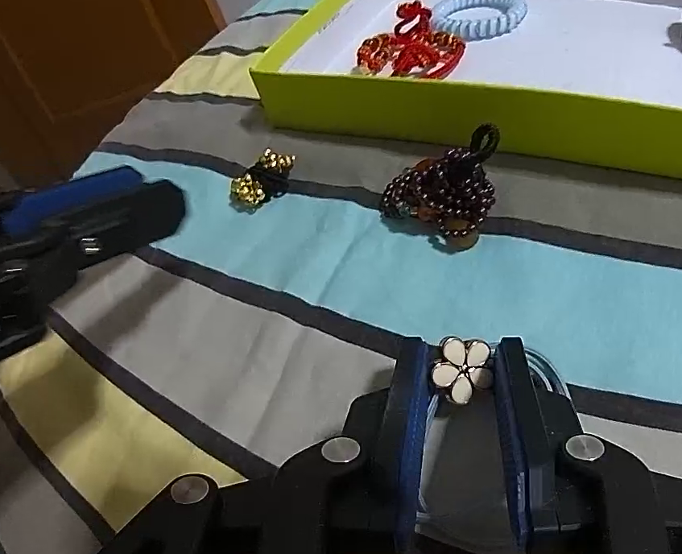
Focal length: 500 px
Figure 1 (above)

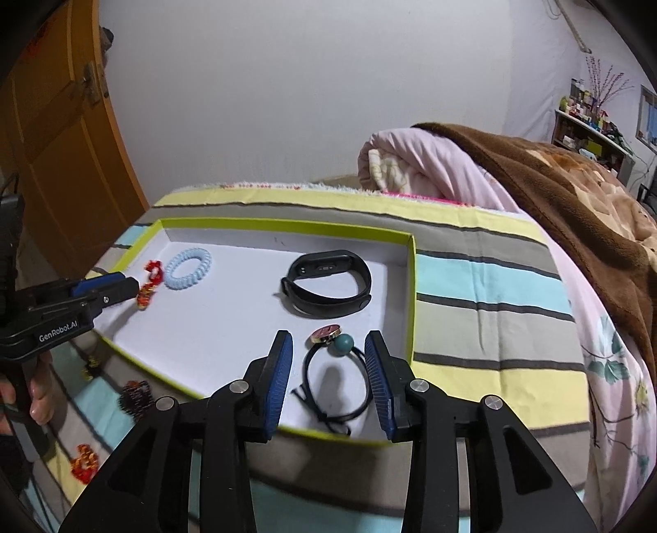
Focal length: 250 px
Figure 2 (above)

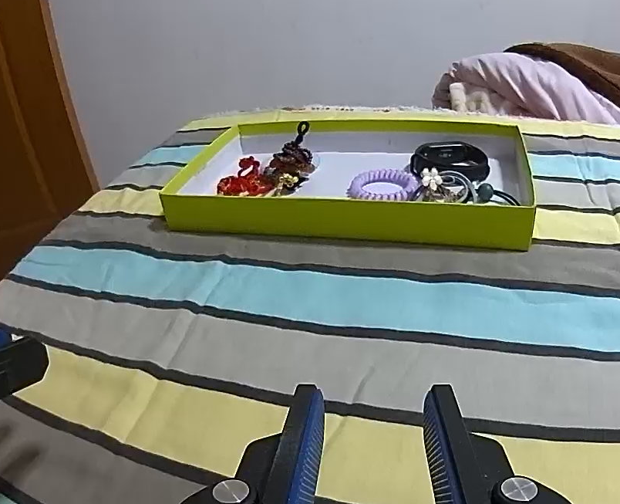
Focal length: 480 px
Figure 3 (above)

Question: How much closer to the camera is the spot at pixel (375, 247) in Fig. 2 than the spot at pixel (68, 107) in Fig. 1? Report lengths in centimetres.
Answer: 97

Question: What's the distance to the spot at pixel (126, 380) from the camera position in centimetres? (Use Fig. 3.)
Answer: 25

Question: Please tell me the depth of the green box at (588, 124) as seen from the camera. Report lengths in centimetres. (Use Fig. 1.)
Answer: 14

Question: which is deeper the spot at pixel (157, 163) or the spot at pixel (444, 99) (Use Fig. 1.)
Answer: spot at pixel (157, 163)

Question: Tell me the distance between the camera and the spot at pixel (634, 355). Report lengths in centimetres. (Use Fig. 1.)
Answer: 12

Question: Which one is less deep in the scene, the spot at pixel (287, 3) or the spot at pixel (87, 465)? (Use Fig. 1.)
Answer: spot at pixel (87, 465)

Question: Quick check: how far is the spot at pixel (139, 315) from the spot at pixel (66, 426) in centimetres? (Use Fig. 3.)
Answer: 9

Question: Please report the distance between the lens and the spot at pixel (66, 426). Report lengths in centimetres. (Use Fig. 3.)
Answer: 22

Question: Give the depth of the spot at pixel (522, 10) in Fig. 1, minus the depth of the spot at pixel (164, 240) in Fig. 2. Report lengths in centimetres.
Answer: -4

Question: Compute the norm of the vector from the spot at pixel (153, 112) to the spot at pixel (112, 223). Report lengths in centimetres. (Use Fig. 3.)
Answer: 109

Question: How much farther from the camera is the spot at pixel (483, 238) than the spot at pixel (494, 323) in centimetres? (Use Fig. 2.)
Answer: 6

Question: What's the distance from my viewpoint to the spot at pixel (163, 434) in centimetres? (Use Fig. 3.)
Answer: 21

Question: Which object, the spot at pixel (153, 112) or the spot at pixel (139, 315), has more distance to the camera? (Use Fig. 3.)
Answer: spot at pixel (153, 112)

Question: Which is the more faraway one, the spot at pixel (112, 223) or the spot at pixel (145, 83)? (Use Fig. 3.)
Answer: spot at pixel (145, 83)

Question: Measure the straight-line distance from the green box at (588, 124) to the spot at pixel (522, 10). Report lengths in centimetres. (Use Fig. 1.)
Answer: 12

